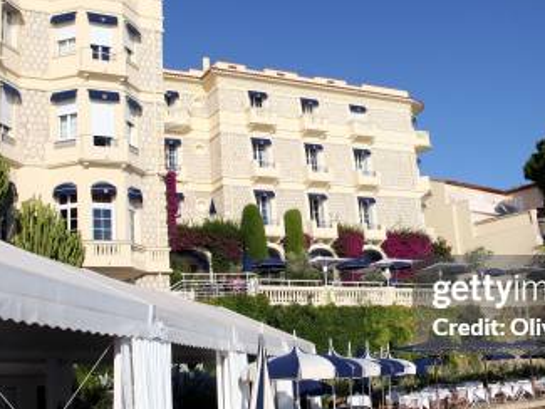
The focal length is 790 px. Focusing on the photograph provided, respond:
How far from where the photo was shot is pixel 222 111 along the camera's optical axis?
42380 millimetres

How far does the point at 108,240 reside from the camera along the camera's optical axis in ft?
95.1

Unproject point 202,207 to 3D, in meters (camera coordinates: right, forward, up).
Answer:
(-3.73, 42.47, -0.13)

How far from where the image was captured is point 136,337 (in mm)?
7900

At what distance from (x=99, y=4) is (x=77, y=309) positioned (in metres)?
26.3

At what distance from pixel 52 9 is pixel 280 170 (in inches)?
632

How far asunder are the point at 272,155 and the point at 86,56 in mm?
14978

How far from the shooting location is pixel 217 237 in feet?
128

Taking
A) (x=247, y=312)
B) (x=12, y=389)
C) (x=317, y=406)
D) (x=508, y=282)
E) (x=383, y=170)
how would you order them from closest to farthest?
(x=12, y=389) → (x=317, y=406) → (x=247, y=312) → (x=508, y=282) → (x=383, y=170)

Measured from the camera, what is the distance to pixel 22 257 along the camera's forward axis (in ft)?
28.7

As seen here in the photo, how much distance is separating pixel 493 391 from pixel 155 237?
1393 cm

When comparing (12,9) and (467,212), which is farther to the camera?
(467,212)

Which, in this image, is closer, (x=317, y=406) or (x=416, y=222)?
(x=317, y=406)

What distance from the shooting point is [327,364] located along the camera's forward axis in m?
13.8

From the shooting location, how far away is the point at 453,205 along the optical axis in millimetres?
51969

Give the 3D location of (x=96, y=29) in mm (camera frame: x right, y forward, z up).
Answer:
(-6798, 31015, 6790)

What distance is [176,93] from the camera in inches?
1711

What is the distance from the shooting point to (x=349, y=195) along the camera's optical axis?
45.0m

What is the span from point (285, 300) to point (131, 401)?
77.5 feet

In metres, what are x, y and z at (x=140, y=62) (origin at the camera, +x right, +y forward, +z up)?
(-5.42, 32.83, 5.83)

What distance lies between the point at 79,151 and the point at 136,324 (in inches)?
888

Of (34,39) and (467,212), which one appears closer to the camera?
(34,39)

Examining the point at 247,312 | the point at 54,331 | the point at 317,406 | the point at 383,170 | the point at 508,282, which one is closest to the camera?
the point at 54,331
